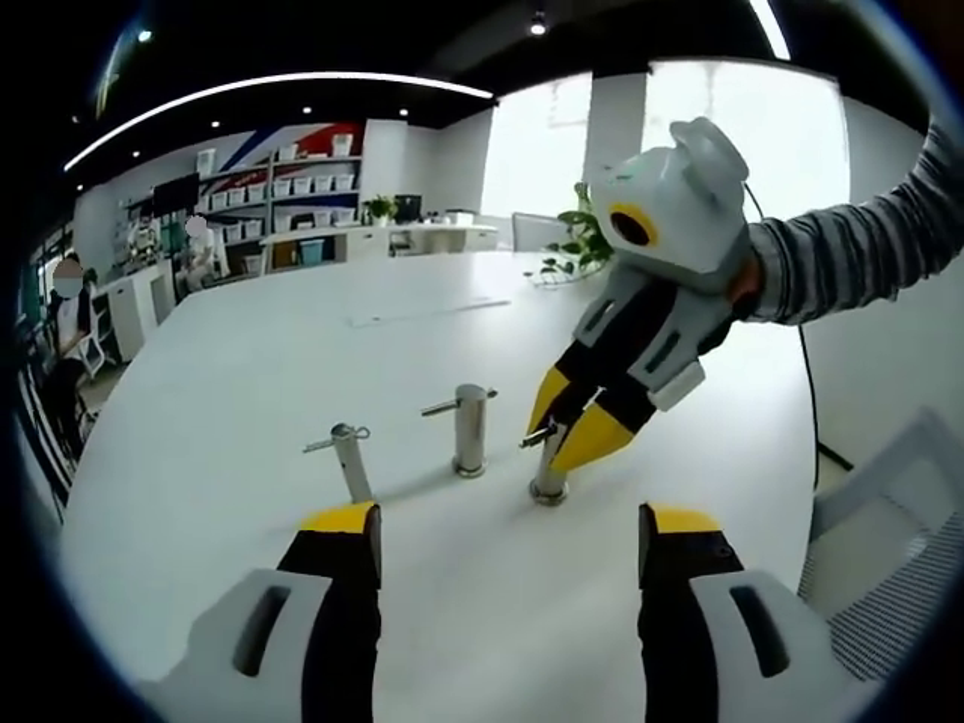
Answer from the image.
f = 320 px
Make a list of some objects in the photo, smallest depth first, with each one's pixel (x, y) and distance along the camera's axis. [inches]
- green potted plant: [586, 253], 30.7 in
- white chair: [530, 232], 67.6 in
- green potted plant: [381, 210], 114.9 in
- white storage bin: [253, 228], 131.4 in
- black computer monitor: [408, 208], 138.2 in
- white storage bin: [303, 184], 138.5 in
- white storage bin: [321, 183], 145.0 in
- white storage bin: [342, 143], 147.9 in
- white storage bin: [342, 183], 153.9 in
- white storage bin: [342, 216], 155.4 in

